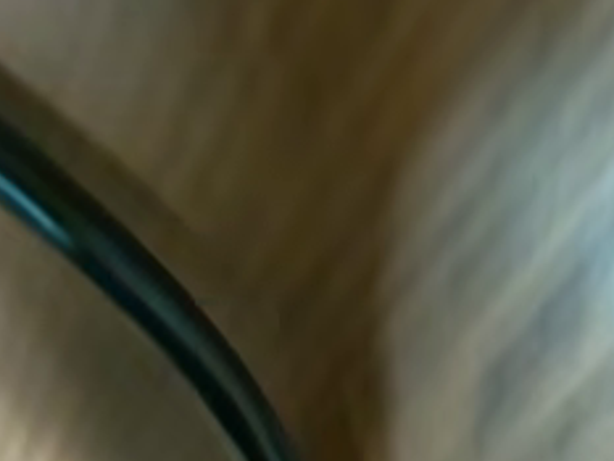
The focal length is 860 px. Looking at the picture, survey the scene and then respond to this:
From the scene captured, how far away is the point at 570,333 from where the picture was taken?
0.236ft

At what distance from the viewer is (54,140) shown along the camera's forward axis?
65mm

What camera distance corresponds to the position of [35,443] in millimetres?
88

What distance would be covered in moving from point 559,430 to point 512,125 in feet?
0.112

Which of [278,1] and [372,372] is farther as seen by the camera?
[372,372]

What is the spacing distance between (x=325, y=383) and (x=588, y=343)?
2.4 centimetres

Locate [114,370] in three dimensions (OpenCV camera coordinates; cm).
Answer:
(-1.8, 1.3, 7.9)

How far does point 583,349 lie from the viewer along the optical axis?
0.239ft

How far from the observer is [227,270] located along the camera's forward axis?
71mm

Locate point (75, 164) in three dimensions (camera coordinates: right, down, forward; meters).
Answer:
(-0.017, -0.005, 0.066)

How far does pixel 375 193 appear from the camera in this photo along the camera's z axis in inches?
2.58

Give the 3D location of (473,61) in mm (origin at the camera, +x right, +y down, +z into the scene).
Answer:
(11, -11, 58)

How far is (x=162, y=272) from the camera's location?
7.1cm

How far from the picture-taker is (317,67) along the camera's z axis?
0.060 m

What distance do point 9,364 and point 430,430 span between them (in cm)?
4.0

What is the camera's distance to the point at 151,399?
0.268 feet

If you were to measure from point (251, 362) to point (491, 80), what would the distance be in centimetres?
3.4

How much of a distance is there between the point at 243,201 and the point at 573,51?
0.088ft
